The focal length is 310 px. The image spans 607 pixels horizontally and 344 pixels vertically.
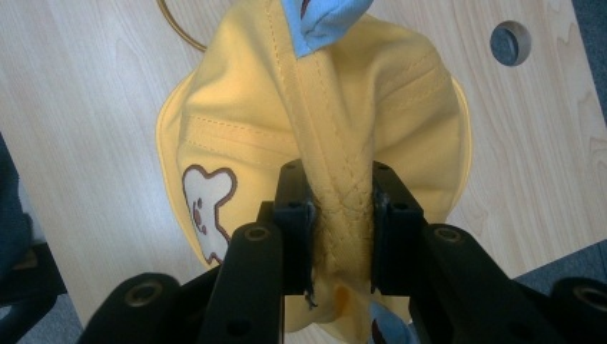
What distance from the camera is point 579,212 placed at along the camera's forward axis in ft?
1.183

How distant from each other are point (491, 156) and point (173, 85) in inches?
13.57

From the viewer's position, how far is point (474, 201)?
343 mm

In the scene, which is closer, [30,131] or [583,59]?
[30,131]

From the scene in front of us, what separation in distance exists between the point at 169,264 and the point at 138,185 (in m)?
0.084

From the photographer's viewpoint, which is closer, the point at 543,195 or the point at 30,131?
the point at 30,131

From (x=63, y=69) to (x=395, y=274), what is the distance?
1.132 feet

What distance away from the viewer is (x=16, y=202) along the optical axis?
331mm

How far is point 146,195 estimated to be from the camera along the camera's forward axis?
302mm

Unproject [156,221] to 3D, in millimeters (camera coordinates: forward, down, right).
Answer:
(304, 48, -143)

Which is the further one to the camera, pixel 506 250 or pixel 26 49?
pixel 506 250

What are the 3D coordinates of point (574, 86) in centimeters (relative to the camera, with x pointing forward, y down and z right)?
(35.3, -9.9, 31.2)

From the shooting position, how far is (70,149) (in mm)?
292

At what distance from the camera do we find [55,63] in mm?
287

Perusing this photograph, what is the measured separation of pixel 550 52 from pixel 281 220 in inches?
16.51

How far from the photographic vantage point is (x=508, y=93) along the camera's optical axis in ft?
1.125

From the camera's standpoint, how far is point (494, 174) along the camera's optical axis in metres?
0.345

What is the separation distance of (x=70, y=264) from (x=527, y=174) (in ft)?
1.604

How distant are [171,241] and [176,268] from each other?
2.8 cm

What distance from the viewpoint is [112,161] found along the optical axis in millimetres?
297

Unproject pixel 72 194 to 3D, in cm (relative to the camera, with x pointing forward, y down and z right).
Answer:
(29.4, 2.0, -21.9)
